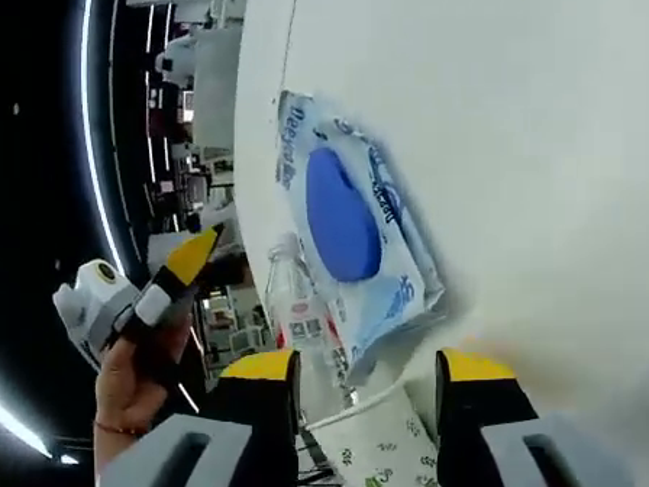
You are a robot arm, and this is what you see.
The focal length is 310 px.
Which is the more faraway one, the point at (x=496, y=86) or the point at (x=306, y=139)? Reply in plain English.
The point at (x=306, y=139) is further away.
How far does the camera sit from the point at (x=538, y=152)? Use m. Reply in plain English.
Looks like 0.075 m.
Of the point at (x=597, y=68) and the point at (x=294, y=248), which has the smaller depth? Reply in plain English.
It looks like the point at (x=597, y=68) is nearer.
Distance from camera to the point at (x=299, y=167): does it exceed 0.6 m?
no
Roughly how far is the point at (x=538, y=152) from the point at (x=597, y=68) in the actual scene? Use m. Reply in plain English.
Roughly 0.035 m.
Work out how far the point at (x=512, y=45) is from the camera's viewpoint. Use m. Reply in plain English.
Maybe 0.072 m.
